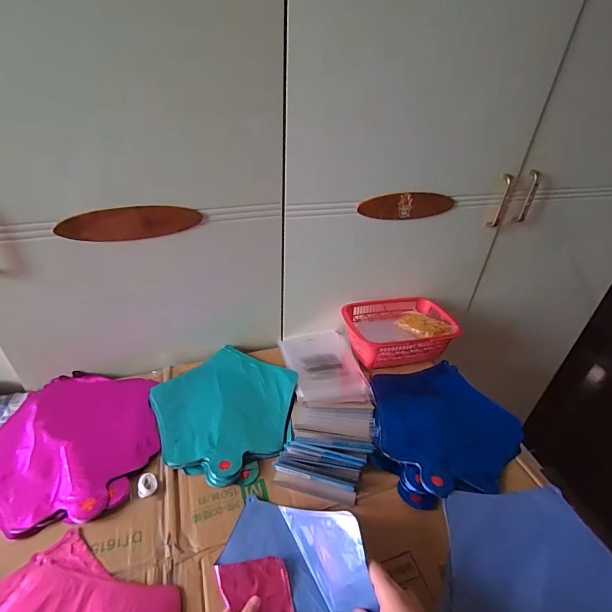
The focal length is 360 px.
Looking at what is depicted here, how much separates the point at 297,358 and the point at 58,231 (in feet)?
1.438

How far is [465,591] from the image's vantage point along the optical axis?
0.411m

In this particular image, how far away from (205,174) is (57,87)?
0.258m

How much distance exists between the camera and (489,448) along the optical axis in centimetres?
62.3

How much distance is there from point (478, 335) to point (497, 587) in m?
1.060

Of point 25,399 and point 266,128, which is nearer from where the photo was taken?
point 25,399

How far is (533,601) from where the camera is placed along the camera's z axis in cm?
41.3

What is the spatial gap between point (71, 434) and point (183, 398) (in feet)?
0.531

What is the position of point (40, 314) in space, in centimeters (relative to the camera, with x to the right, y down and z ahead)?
(-41.9, 1.4, 56.7)

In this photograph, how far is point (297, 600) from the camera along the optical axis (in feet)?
1.295

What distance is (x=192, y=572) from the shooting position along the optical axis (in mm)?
407

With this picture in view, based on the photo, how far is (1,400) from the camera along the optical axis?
603 mm

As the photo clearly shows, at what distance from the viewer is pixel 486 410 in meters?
0.631

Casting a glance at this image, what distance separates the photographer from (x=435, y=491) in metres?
0.483

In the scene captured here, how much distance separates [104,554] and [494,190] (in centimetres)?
84.2

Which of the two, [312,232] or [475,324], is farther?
[475,324]

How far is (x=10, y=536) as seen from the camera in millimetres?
427

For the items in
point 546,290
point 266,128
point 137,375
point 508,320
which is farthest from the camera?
point 508,320

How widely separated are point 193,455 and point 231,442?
0.181 ft

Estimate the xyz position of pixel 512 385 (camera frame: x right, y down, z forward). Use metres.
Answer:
(0.762, 0.293, 1.319)

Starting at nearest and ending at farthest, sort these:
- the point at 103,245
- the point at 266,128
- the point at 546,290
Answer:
1. the point at 103,245
2. the point at 266,128
3. the point at 546,290

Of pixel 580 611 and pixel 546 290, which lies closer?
pixel 580 611

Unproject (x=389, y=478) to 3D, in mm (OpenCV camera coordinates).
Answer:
(118, 245, 509)
